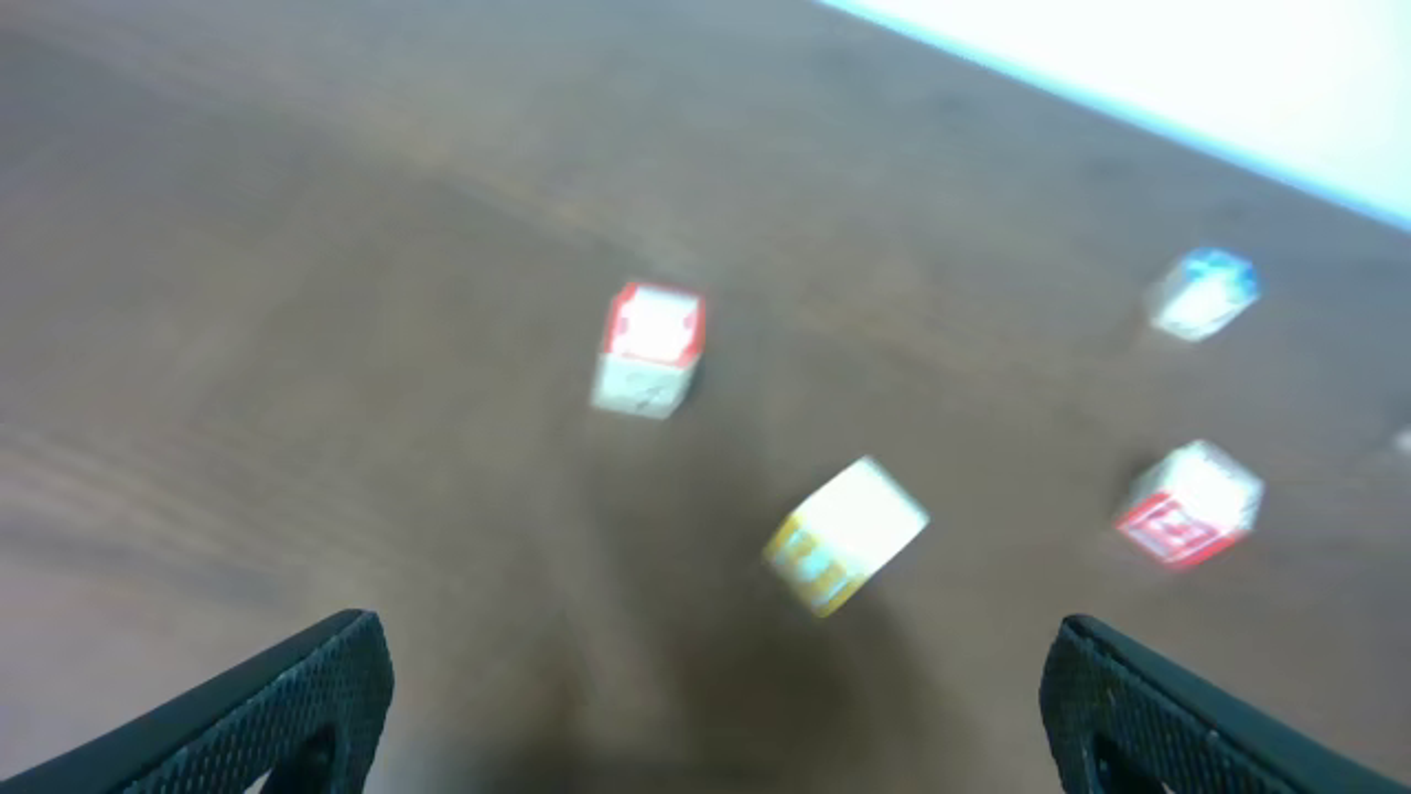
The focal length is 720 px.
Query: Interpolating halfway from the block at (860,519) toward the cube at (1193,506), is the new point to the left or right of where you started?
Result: right
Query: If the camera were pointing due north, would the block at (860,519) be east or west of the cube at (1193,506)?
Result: west
